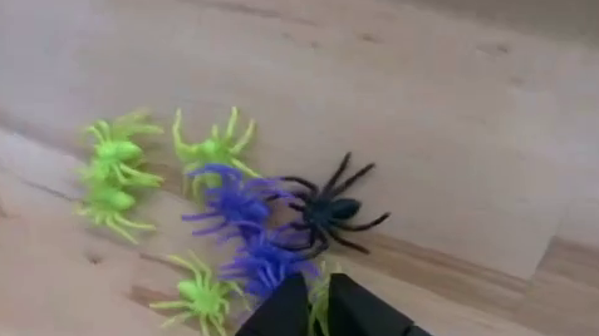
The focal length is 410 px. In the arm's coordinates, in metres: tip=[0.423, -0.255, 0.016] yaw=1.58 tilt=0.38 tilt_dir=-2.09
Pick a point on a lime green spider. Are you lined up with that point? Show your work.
Lime green spider: pixel (318, 300)
Spot straight below the gripper: (334, 273)
Error right in the image ≈ -0.003 m
Error up in the image ≈ -0.006 m
Image right, in the arm's axes = (cos(yaw), sin(yaw)) = (cos(1.58), sin(1.58)) = (-0.009, 1.000)
Image up, in the arm's axes = (-sin(yaw), cos(yaw)) = (-1.000, -0.009)
Move = error right × image right + error up × image up = -0.003 × (-0.009, 1.000) + (-0.006) × (-1.000, -0.009) = (0.006, -0.003) m
Target = tip + move = (0.423, -0.255) + (0.006, -0.003) = (0.429, -0.258) m
Distance to move = √(0.006² + (-0.003)²) = 0.007 m
Lined up (within 0.02 m)? 0.007 < 0.02, so yes
